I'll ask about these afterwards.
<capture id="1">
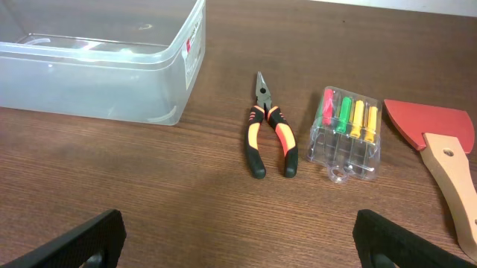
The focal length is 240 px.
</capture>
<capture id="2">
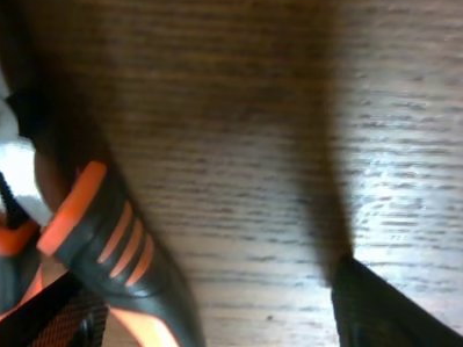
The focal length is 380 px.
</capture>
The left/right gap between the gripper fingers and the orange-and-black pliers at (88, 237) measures 24 millimeters left.
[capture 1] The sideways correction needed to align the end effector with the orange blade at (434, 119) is 235 millimeters right.
